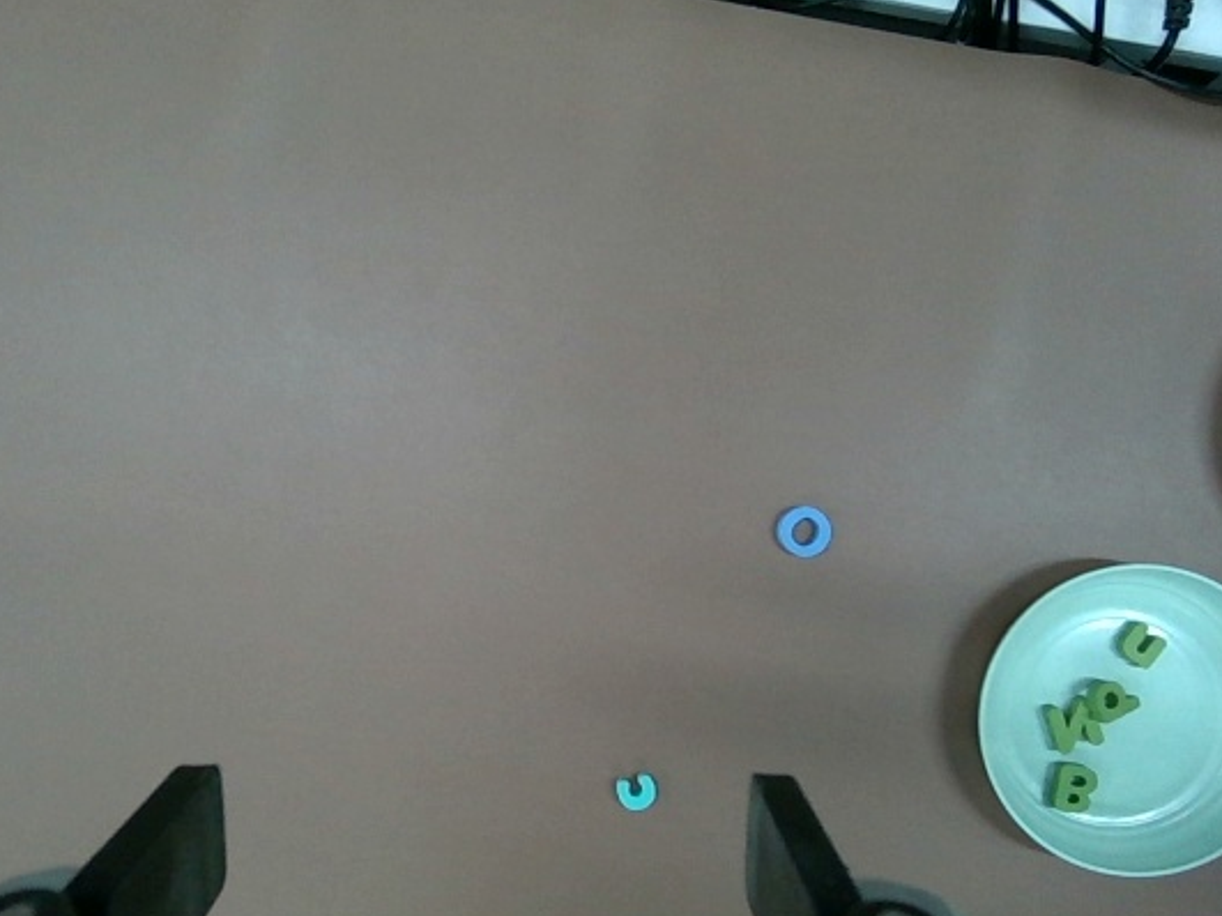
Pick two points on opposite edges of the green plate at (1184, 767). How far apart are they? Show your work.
Real size ≈ 19.8 cm
Edge pixels: (1125, 565), (1125, 875)
Size in the image = 875 − 565 = 310 px
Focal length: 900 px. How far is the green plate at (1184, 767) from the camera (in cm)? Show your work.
Distance from the camera = focal length × real size ÷ size in the image = 900 × 19.8 ÷ 310 = 57.5 cm
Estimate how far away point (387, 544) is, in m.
0.593
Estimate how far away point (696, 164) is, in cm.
58.3
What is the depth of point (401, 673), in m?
0.594
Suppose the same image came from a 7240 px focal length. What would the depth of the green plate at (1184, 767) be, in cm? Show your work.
Distance from the camera = focal length × real size ÷ size in the image = 7240 × 19.8 ÷ 310 = 462.4 cm
